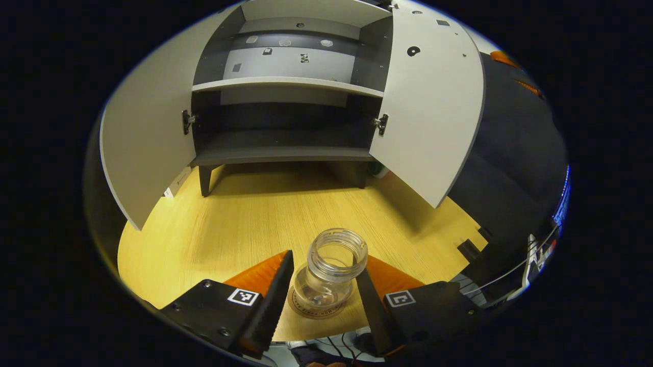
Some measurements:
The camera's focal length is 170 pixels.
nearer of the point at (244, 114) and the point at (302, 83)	the point at (302, 83)
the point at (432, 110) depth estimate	220mm
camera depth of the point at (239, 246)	269mm
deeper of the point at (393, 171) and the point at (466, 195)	the point at (466, 195)
